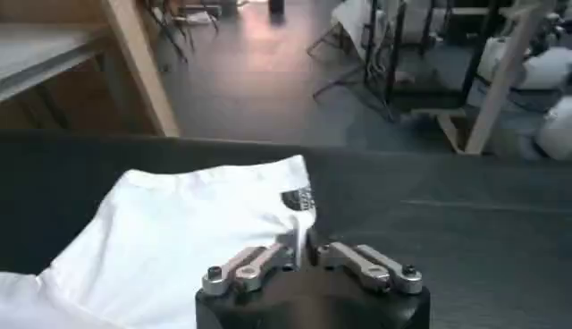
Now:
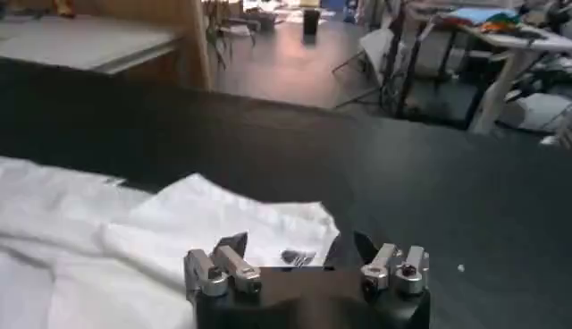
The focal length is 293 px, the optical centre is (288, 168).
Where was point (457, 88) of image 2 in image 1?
[443, 51]
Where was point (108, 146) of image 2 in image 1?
out of view
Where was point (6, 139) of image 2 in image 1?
out of view
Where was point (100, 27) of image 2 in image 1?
out of view
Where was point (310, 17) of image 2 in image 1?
out of view
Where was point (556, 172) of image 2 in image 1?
out of view
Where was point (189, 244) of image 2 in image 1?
out of view
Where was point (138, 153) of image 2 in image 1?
out of view
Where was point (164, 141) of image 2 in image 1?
out of view
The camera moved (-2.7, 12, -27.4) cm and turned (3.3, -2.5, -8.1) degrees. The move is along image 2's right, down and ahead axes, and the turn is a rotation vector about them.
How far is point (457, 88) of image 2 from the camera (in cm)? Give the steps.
In image 1: (443, 51)
Lens distortion: small
Corrected for the turn = (443, 51) rotated by (-3.3, 2.5, 8.1) degrees = (471, 91)
Disparity in x = 471 - 457 = 14 px
Pixels from centre = 471 - 288 = 183 px
Depth = (focal length * move right - pixels from centre * move ahead) / disparity = (293 * (-2.7) - 183 * (-27.4)) / 14 = (-791.1 - (-5014.2)) / 14 = 4223.1 / 14 = 301.7 cm
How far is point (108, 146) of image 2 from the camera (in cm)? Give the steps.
In image 1: out of view, so can't triangulate
Estimated depth: about 44.5 cm
